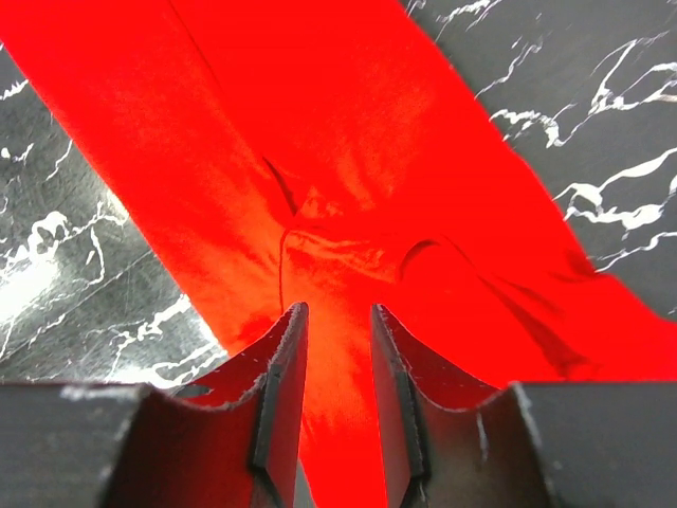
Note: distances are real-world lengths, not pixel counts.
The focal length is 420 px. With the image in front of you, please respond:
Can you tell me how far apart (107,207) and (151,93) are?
85mm

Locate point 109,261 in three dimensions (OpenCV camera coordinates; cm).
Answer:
(-16.6, 0.2, 29.2)

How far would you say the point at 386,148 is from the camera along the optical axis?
25.3cm

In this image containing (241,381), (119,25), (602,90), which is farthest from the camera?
(119,25)

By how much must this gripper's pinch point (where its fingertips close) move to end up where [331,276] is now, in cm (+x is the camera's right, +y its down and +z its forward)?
(-0.5, -0.8, 11.3)

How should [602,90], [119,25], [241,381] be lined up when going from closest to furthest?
[241,381], [602,90], [119,25]

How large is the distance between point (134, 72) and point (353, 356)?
229 mm

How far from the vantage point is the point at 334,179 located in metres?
0.258

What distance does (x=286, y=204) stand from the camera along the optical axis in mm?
262

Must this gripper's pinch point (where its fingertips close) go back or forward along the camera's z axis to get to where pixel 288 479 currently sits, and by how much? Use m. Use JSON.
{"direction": "back", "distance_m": 0.052}

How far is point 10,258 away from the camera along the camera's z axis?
30.2 centimetres

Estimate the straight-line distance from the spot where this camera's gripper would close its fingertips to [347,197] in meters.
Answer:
0.124

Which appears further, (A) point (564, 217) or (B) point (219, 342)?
(B) point (219, 342)

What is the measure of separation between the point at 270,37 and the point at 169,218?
131 millimetres

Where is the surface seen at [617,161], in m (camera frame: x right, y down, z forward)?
(0.162, -0.057, 0.242)

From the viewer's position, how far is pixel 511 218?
0.821 ft

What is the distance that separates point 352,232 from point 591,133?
15.2 cm

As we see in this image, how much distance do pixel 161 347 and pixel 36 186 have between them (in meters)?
0.143

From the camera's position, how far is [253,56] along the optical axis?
0.250 metres

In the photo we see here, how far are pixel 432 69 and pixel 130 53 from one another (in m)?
0.188

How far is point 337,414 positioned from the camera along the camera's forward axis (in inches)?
11.12

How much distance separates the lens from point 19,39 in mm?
266

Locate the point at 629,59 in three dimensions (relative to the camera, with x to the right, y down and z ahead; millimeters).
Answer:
(162, -112, 231)

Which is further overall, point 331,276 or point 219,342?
point 219,342

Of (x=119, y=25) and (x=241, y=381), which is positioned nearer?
(x=241, y=381)

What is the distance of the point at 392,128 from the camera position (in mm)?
250

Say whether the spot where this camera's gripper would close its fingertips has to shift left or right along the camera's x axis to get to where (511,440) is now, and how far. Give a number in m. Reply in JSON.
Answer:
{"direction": "right", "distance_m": 0.017}
